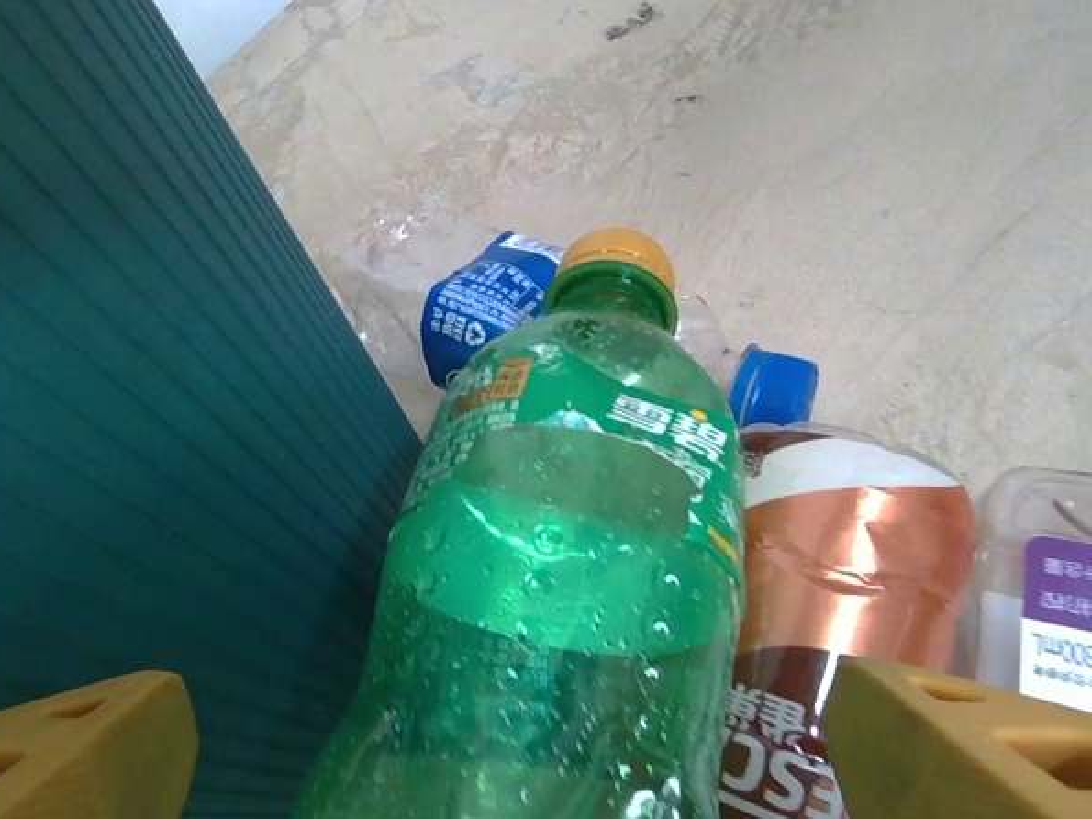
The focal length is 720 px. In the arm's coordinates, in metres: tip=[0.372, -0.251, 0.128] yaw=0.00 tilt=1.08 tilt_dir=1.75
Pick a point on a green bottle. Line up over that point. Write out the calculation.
Green bottle: at (560, 605)
Going straight down, the gripper lands at: (505, 696)
Offset right in the image ≈ 0.008 m
Offset up in the image ≈ 0.012 m
Image right, in the arm's axes = (cos(yaw), sin(yaw)) = (cos(0.00), sin(0.00)) = (1.000, 0.000)
Image up, in the arm's axes = (-sin(yaw), cos(yaw)) = (0.000, 1.000)
Move = offset right × image right + offset up × image up = 0.008 × (1.000, 0.000) + 0.012 × (0.000, 1.000) = (0.008, 0.012) m
New position = tip + move = (0.372, -0.251) + (0.008, 0.012) = (0.380, -0.239) m
Distance to move = √(0.008² + 0.012²) = 0.014 m
Lined up to begin with (within 0.02 m)? 0.014 < 0.02, so yes
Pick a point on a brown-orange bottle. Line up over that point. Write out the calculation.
Brown-orange bottle: at (845, 605)
Going straight down, the gripper lands at: (505, 696)
Offset right in the image ≈ 0.051 m
Offset up in the image ≈ 0.023 m
Image right, in the arm's axes = (cos(yaw), sin(yaw)) = (cos(0.00), sin(0.00)) = (1.000, 0.000)
Image up, in the arm's axes = (-sin(yaw), cos(yaw)) = (0.000, 1.000)
Move = offset right × image right + offset up × image up = 0.051 × (1.000, 0.000) + 0.023 × (0.000, 1.000) = (0.051, 0.023) m
New position = tip + move = (0.372, -0.251) + (0.051, 0.023) = (0.423, -0.228) m
Distance to move = √(0.051² + 0.023²) = 0.056 m
Lined up to begin with (within 0.02 m)? 0.056 ≥ 0.02, so no
